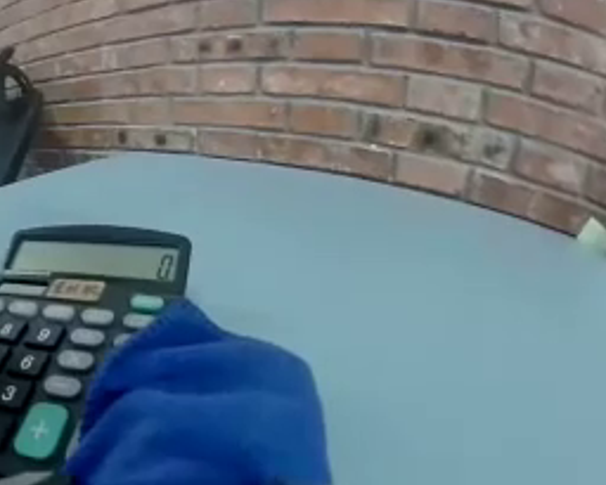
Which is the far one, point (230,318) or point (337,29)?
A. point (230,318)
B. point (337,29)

B

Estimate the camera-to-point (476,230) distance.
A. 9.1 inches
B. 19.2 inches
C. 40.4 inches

B

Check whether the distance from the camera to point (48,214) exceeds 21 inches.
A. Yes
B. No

B

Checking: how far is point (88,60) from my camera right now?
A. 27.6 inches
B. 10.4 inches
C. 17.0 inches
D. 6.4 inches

A

